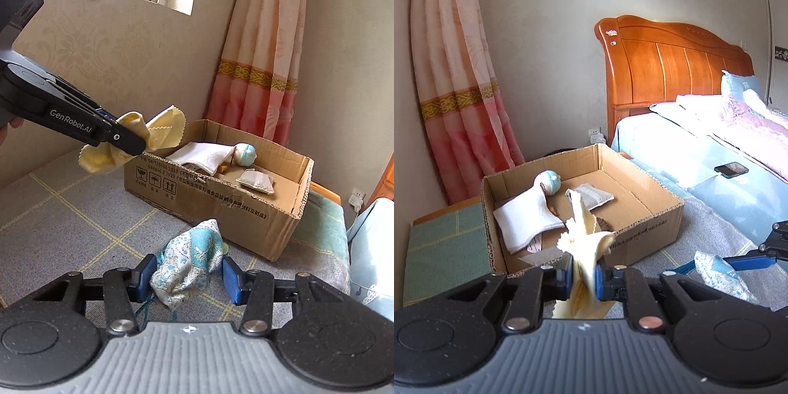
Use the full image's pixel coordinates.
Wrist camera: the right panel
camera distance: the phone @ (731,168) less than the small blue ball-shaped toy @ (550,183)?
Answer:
No.
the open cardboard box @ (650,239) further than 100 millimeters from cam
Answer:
Yes.
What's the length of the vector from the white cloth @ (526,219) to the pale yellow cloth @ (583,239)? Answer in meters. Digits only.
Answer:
0.216
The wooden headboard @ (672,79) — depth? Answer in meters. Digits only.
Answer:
1.219
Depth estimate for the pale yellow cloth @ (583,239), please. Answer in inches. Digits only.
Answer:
5.5
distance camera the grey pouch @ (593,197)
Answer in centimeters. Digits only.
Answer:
37.0
